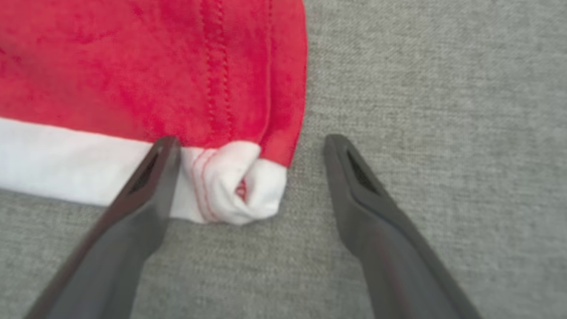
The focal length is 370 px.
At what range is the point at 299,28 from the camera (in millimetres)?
102

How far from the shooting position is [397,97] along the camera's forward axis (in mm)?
103

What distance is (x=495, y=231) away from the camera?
96mm

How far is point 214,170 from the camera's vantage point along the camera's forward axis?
0.089 metres

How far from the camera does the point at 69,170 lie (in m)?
0.091

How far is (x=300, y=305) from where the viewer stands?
0.088m

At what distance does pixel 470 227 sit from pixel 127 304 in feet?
0.261

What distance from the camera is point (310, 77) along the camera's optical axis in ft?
0.336

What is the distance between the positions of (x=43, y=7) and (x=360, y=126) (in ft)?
0.317

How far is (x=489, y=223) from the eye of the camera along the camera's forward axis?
0.096m

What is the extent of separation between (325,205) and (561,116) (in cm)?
7.0

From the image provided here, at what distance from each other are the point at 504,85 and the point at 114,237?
0.352 ft

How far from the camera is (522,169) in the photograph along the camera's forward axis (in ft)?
0.330

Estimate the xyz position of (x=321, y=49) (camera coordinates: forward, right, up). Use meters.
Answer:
(0.105, 0.011, 0.032)

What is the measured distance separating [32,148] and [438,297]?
98 millimetres

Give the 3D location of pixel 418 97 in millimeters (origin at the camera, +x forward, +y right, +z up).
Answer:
(104, 37, 17)

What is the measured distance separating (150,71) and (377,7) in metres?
0.071

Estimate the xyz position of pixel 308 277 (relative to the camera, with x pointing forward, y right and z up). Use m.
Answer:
(0.089, 0.006, -0.027)
